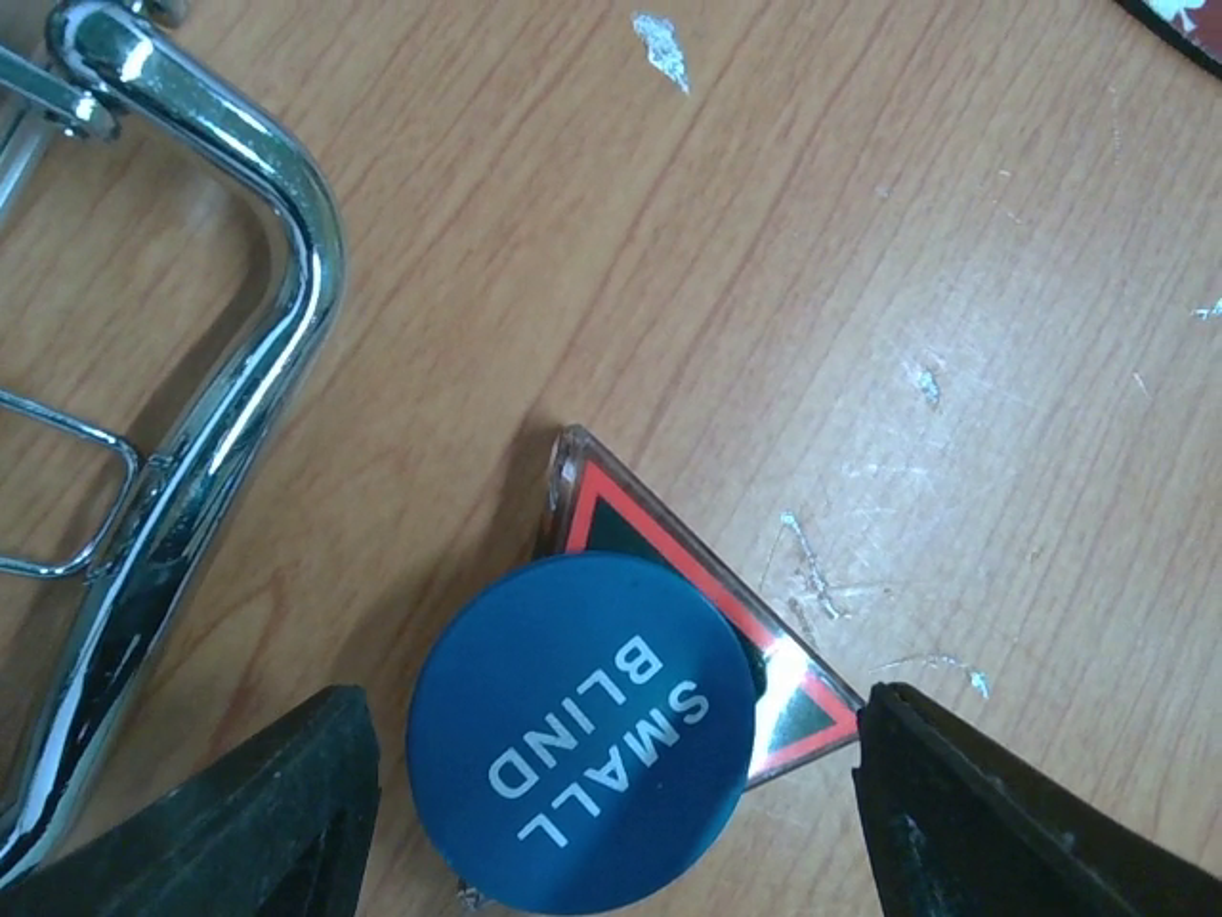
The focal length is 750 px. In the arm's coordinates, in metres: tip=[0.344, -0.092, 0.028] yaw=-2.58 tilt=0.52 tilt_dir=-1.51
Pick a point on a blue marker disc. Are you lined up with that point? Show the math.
Blue marker disc: at (583, 715)
Going straight down, the gripper lands at: (606, 723)
Offset right in the image ≈ -0.003 m
Offset up in the image ≈ 0.002 m
Image right, in the arm's axes = (cos(yaw), sin(yaw)) = (cos(-2.58), sin(-2.58)) = (-0.846, -0.533)
Image up, in the arm's axes = (-sin(yaw), cos(yaw)) = (0.533, -0.846)
Move = offset right · image right + offset up · image up = -0.003 · (-0.846, -0.533) + 0.002 · (0.533, -0.846) = (0.004, 0.000) m
New position = tip + move = (0.344, -0.092) + (0.004, 0.000) = (0.348, -0.092) m
Length of the move = √(0.004² + 0.000²) = 0.004 m
Lined up (within 0.02 m)? 0.004 < 0.02, so yes
